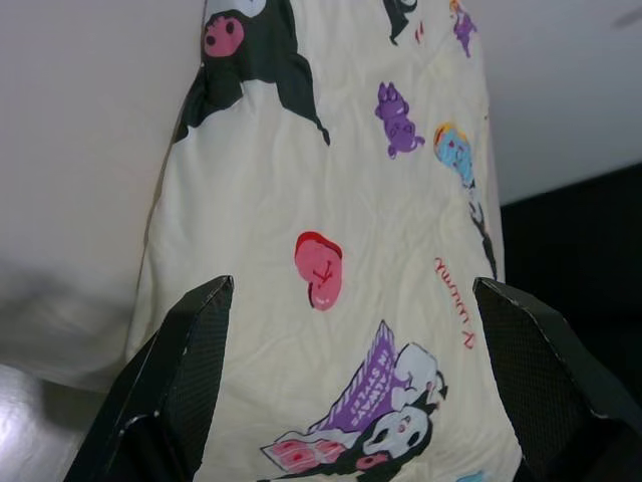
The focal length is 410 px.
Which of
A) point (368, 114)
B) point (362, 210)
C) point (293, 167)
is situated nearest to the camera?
point (293, 167)

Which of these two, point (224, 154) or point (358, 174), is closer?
point (224, 154)

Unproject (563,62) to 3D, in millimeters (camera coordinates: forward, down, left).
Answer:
(957, -407, -583)

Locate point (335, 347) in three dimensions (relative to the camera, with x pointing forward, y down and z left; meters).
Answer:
(0.375, 0.112, -0.011)

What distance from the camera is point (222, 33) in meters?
0.351

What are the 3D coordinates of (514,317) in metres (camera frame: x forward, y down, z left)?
(0.090, 0.020, -0.044)

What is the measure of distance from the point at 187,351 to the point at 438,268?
52.5 cm

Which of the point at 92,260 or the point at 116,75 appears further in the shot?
the point at 116,75

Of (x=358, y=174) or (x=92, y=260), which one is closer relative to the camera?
(x=92, y=260)

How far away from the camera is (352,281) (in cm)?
41.3

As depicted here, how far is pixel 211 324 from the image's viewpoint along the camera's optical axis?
0.093 metres

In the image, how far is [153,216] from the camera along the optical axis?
28.7 centimetres

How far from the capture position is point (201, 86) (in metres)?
0.335

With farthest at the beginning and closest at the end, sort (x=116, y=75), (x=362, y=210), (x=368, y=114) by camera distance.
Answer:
(x=368, y=114), (x=362, y=210), (x=116, y=75)

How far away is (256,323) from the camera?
0.320 m

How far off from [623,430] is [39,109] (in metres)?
0.331

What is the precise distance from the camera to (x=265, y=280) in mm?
330

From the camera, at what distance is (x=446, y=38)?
0.766m

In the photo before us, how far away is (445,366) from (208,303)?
0.502 m

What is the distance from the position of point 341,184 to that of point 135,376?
1.238ft

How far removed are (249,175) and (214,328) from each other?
0.818 ft

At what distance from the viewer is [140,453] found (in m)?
0.065

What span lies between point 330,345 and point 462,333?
0.948ft
